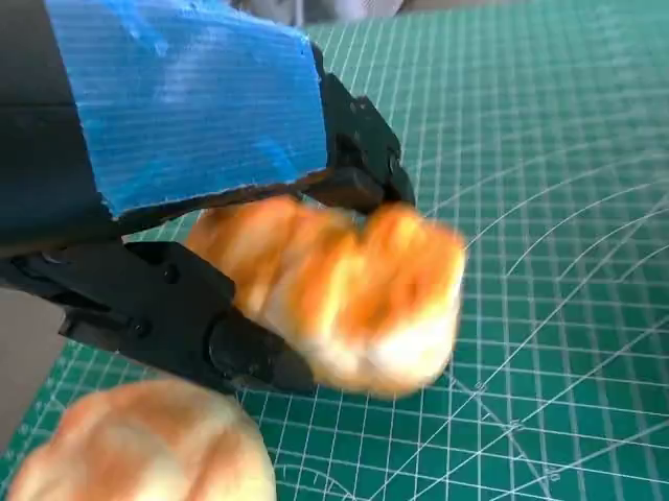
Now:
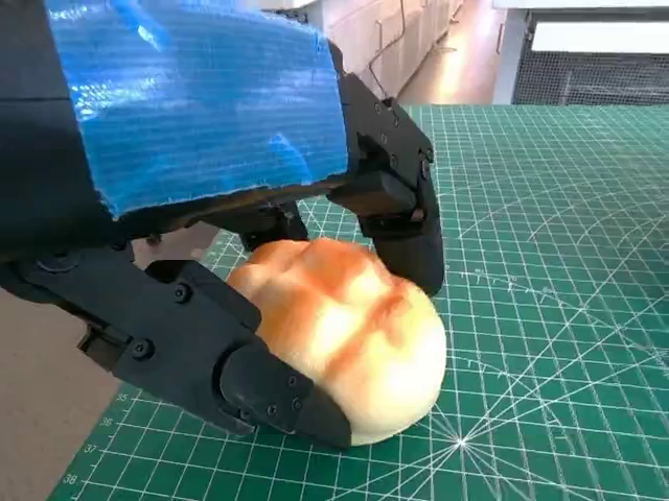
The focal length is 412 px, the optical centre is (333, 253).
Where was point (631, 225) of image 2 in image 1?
[595, 236]
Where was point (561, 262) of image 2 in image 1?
[478, 309]
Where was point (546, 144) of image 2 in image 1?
[528, 80]
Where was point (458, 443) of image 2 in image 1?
out of view
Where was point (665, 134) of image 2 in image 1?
out of view
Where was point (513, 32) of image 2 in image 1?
out of view
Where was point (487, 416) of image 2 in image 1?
out of view
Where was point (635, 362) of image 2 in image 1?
[512, 484]
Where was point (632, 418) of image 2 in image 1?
out of view
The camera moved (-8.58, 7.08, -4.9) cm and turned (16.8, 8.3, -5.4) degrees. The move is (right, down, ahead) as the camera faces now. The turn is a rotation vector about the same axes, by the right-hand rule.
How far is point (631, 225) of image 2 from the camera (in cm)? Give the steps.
Match in image 1: (595, 236)
Lens distortion: small
Without the rotation = (595, 236) rotated by (-16.8, -8.3, 5.4) degrees = (521, 377)
Parallax in y = 377 - 225 = 152 px
Pixels from centre = 377 - 253 = 124 px
Depth = (focal length * move down - pixels from centre * move ahead) / parallax = (412 * 7.08 - 124 * (-4.9)) / 152 = (2916.96 - (-607.6)) / 152 = 3524.56 / 152 = 23.2 cm
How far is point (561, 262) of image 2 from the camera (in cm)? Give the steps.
Match in image 1: (478, 309)
Lens distortion: small
Without the rotation = (478, 309) rotated by (-16.8, -8.3, 5.4) degrees = (411, 448)
Parallax in y = 448 - 262 = 186 px
Pixels from centre = 448 - 253 = 195 px
Depth = (focal length * move down - pixels from centre * move ahead) / parallax = (412 * 7.08 - 195 * (-4.9)) / 186 = (2916.96 - (-955.5)) / 186 = 3872.46 / 186 = 20.8 cm
